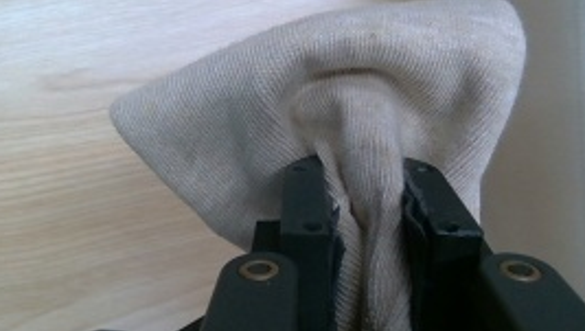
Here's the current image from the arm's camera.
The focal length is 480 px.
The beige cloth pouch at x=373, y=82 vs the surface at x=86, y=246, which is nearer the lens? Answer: The beige cloth pouch at x=373, y=82
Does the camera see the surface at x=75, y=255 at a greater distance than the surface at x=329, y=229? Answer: Yes
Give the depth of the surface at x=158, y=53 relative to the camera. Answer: 20.6 centimetres
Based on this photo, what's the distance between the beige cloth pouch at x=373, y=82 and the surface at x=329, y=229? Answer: 3.4 centimetres
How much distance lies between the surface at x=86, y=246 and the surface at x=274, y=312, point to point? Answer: 16.9 centimetres
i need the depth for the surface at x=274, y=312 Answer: 6.4 centimetres
